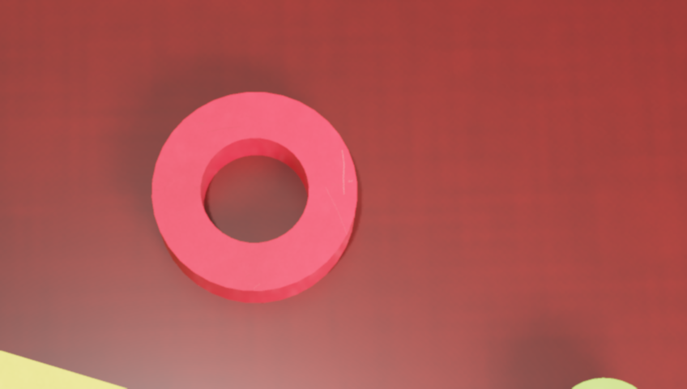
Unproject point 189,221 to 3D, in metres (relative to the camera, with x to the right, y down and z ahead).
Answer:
(-0.045, 0.008, 0.521)

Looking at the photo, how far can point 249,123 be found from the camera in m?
0.529

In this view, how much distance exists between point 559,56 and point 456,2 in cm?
3.7

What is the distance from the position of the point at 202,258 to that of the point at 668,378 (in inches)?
5.67

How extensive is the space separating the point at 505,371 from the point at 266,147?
0.098m

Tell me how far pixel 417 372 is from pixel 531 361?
0.112 feet

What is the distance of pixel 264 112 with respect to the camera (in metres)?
0.530

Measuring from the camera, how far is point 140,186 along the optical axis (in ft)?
1.780

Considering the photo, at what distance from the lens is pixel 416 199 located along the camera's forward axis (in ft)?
1.785

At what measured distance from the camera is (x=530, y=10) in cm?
56.0

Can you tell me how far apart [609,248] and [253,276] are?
0.362 feet

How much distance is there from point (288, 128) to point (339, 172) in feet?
0.066

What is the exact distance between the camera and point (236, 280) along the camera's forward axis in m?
0.517

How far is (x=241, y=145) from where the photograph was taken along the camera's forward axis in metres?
0.533

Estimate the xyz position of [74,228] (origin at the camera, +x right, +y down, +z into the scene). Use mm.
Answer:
(-82, 10, 539)

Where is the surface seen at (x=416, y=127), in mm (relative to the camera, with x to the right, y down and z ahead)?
(22, -21, 550)

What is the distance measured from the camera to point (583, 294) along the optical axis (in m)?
0.538

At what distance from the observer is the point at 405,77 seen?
55.3cm
